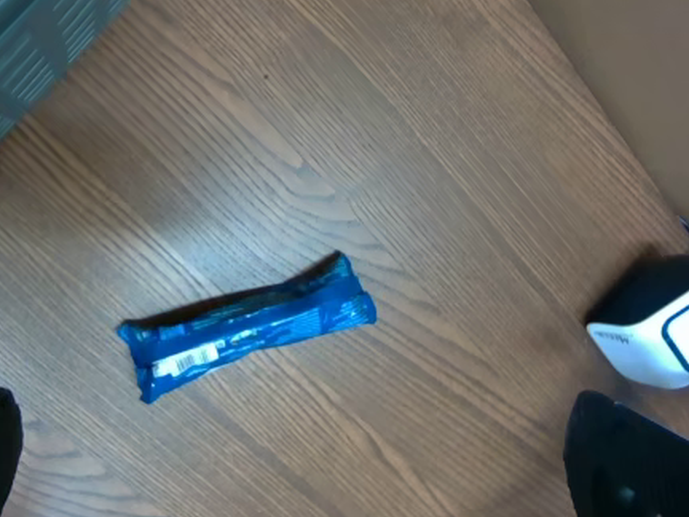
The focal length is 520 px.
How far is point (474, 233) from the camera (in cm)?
47.3
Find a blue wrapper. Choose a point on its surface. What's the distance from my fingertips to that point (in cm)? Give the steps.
Where the fingertips would meet: pixel (281, 419), depth ≈ 9.5 cm
Blue wrapper: pixel (193, 339), depth ≈ 37.7 cm
Forward = object depth - fingertip depth = 37.7 - 9.5 = 28.2 cm
Right of the fingertips ≈ -6.7 cm
Down from the fingertips ≈ 4.1 cm
Straight-line distance = √(forward² + right² + down²) = √(28.2² + (-6.7)² + 4.1²) = 29.3 cm
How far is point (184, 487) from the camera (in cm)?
42.1
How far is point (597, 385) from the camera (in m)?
0.532
